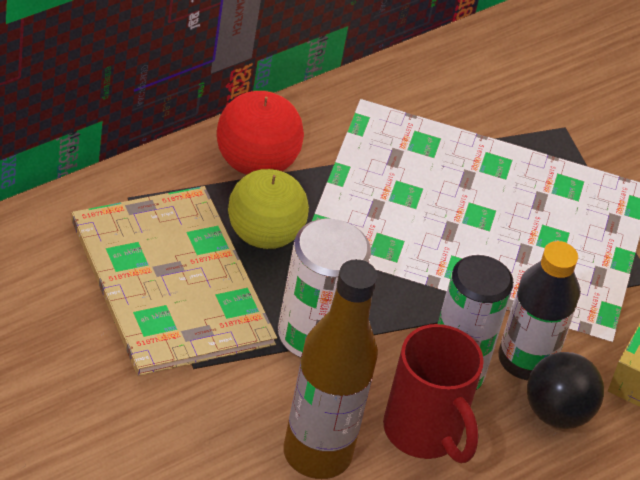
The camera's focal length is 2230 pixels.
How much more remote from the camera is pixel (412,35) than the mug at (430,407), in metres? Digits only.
0.90
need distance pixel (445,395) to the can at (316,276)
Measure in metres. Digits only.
0.15
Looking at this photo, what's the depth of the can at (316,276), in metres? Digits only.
1.88
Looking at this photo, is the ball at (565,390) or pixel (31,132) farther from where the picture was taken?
pixel (31,132)
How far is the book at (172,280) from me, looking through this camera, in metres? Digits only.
1.99
